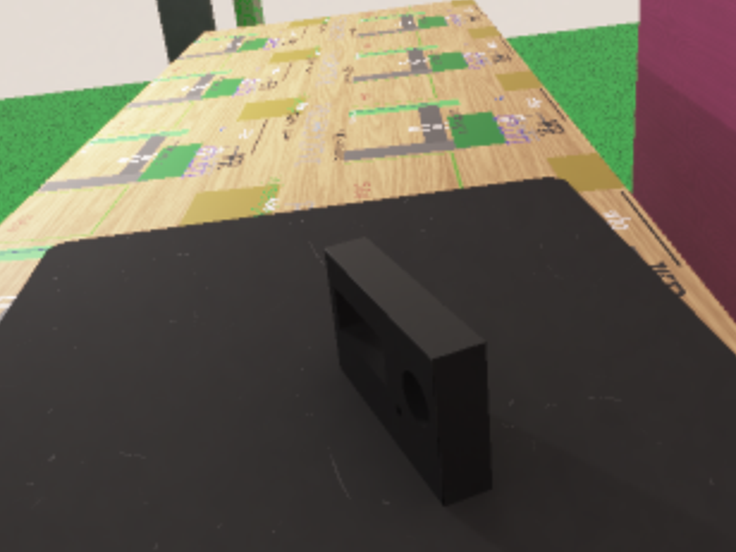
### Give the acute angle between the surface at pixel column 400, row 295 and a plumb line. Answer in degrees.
90 degrees

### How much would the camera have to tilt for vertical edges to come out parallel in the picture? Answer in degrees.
27 degrees

